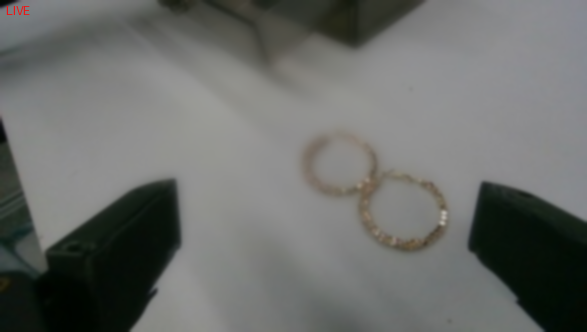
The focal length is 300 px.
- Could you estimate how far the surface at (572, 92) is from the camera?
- 6.9 inches
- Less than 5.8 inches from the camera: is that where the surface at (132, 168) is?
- No
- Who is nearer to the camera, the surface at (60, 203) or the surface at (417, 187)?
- The surface at (417, 187)
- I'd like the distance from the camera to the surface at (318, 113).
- 7.9 inches
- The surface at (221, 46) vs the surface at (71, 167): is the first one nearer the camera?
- No
